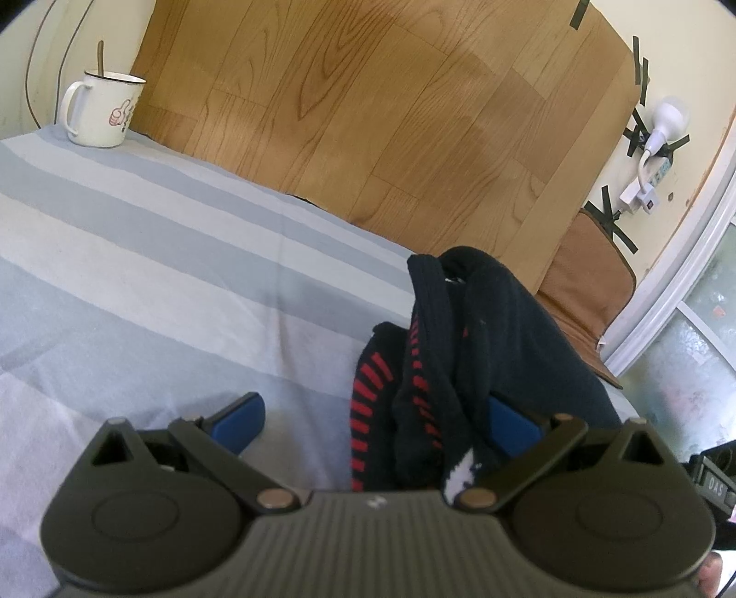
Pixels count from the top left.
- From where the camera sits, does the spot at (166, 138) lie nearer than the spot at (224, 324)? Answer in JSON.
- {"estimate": false}
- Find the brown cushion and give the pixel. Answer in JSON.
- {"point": [589, 284]}
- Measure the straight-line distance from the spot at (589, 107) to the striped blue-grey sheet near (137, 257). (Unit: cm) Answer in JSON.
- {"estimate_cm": 63.5}
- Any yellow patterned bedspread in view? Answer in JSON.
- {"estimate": false}
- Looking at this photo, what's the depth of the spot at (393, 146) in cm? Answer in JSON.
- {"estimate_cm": 43.4}
